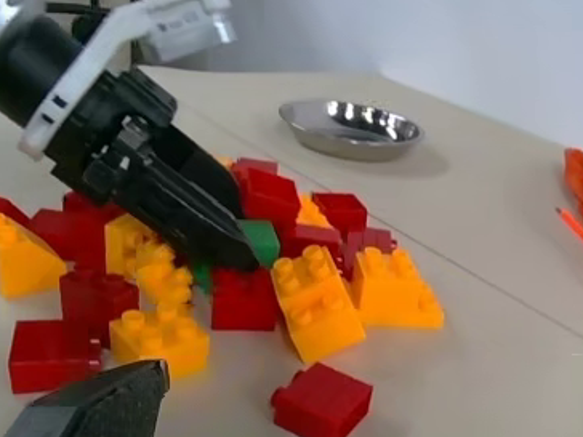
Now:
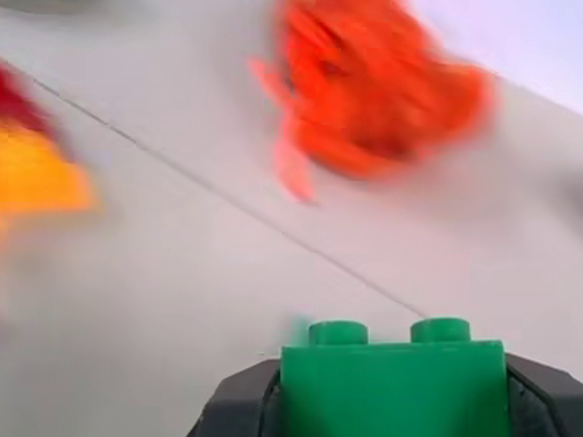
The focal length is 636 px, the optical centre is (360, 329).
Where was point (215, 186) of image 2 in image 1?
[555, 319]
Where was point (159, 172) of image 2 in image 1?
[496, 300]
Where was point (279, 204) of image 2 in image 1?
out of view
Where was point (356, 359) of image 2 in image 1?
moved
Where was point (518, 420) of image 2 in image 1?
on the gripper
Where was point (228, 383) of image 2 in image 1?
on the gripper
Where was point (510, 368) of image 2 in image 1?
on the gripper
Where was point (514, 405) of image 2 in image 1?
on the gripper
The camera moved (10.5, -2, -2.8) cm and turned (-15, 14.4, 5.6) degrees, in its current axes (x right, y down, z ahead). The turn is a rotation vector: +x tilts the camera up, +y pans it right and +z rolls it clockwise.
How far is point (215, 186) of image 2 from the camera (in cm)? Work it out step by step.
Match in image 1: (555, 319)
Lens distortion: small
Without the rotation = (555, 319) rotated by (15, -14.4, -5.6) degrees = (383, 140)
Shift in x = 383 - 215 = 168 px
Pixels from centre = 383 - 360 = 23 px
Depth = (focal length × move right - pixels from centre × move ahead) / shift = (636 × 10.5 - 23 × (-2.8)) / 168 = (6678 - (-64.4)) / 168 = 6742.4 / 168 = 40.1 cm
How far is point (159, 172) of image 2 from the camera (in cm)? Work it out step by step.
Match in image 1: (496, 300)
Lens distortion: small
Without the rotation = (496, 300) rotated by (15, -14.4, -5.6) degrees = (324, 123)
Shift in x = 324 - 159 = 165 px
Pixels from centre = 324 - 360 = -36 px
Depth = (focal length × move right - pixels from centre × move ahead) / shift = (636 × 10.5 - (-36) × (-2.8)) / 165 = (6678 - 100.8) / 165 = 6577.2 / 165 = 39.9 cm
